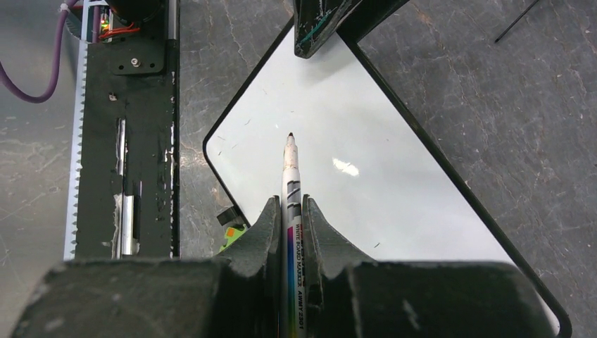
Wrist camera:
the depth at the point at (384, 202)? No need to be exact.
Looks like 24 cm.
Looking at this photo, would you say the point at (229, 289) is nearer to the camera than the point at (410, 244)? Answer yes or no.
yes
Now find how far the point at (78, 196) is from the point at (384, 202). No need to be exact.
Estimated: 36 cm.
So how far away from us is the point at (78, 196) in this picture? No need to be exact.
The point at (78, 196) sits about 36 cm away.
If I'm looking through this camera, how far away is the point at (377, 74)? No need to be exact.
The camera is 22 cm from the point at (377, 74).
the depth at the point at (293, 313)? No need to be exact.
I'd say 10 cm.
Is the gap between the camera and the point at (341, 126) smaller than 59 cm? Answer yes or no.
yes
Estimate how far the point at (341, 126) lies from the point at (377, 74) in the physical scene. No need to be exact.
About 5 cm.
